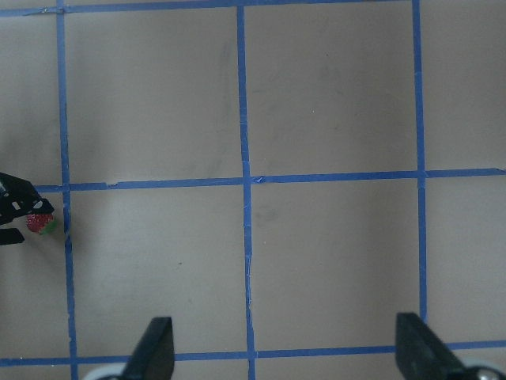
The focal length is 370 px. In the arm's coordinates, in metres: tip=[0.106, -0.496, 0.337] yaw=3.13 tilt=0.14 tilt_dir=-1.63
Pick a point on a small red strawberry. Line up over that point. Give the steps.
Small red strawberry: at (39, 223)
Spot straight below the gripper: (264, 242)
Gap right in the image: about -0.288 m
Gap up in the image: about 0.033 m
Image right, in the arm's axes = (cos(yaw), sin(yaw)) = (cos(3.13), sin(3.13)) = (-1.000, 0.012)
Image up, in the arm's axes = (-sin(yaw), cos(yaw)) = (-0.012, -1.000)
Move = gap right * image right + gap up * image up = -0.288 * (-1.000, 0.012) + 0.033 * (-0.012, -1.000) = (0.288, -0.036) m
Target = tip + move = (0.106, -0.496) + (0.288, -0.036) = (0.394, -0.532) m
Length of the move = sqrt(0.288^2 + (-0.036)^2) = 0.290 m
Lined up to begin with (within 0.02 m)? 0.290 >= 0.02, so no
